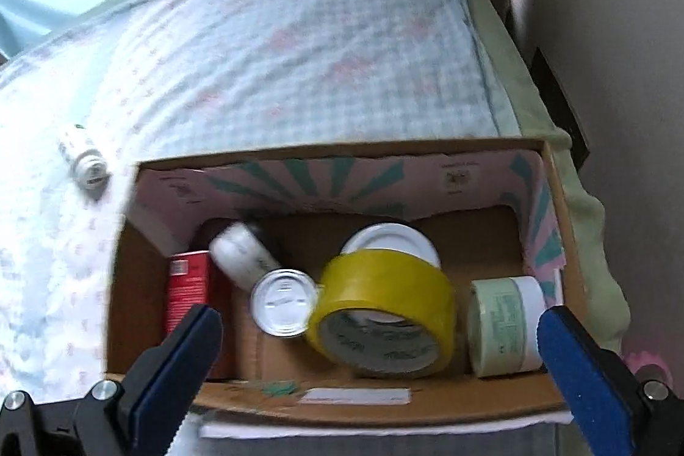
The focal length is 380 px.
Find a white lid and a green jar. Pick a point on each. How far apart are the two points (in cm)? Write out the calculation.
White lid: at (389, 241), depth ≈ 25.9 cm
Green jar: at (505, 326), depth ≈ 21.4 cm
Difference across the image ≈ 8.6 cm
Depth difference = 25.9 − 21.4 = 4.5 cm
Straight-line distance = √(difference across the image² + depth difference²) = √(8.6² + 4.5²) = 9.7 cm
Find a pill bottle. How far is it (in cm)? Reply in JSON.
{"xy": [84, 155], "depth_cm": 36.1}
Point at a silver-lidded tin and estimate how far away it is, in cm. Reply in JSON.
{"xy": [284, 302], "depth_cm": 26.8}
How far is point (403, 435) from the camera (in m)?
0.249
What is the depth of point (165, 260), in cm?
28.6
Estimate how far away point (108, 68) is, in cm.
47.7
